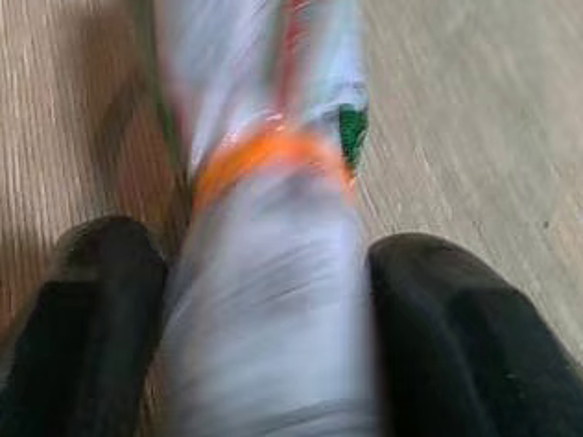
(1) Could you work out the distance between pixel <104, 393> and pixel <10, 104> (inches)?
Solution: about 4.5 inches
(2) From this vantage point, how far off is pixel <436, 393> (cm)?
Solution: about 7.5 centimetres
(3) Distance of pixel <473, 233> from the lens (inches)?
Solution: about 6.7 inches
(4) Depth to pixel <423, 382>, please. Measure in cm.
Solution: about 7.8 centimetres
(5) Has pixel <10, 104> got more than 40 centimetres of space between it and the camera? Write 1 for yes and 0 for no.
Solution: 0
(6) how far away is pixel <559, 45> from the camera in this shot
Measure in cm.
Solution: about 21.7 centimetres
